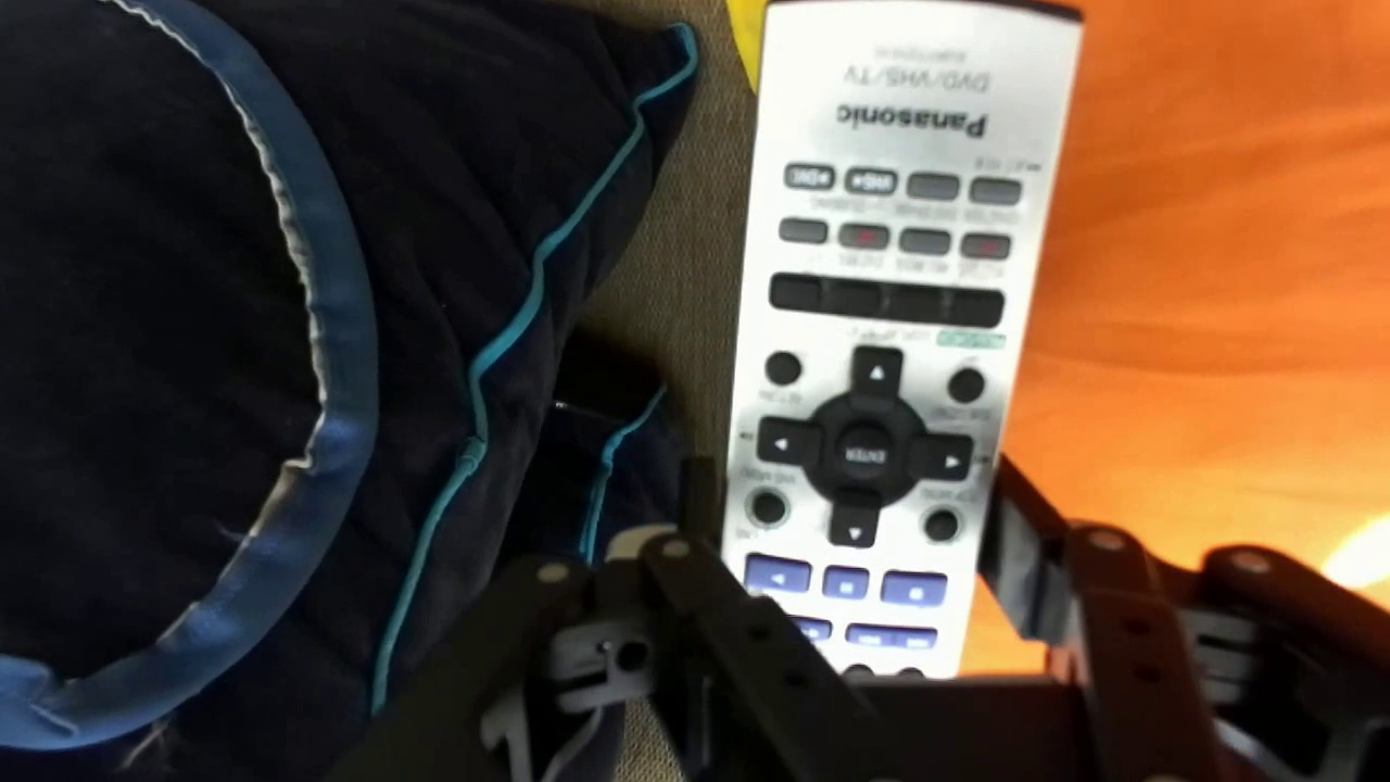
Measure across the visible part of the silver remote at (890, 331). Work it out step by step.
Physical span ≈ 4.6 cm
Edge pixels: (738, 318), (1022, 343)
Apparent span = √((1022 - 738)² + (343 - 318)²) = 285 px
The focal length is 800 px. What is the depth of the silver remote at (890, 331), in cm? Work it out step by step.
Distance from the camera = focal length · physical span / apparent span = 800 · 4.6 / 285 = 12.9 cm
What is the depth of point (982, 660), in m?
0.228
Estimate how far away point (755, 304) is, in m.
0.133
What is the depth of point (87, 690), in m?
0.155
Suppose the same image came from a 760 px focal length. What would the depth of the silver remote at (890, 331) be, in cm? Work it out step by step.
Distance from the camera = focal length · physical span / apparent span = 760 · 4.6 / 285 = 12.3 cm
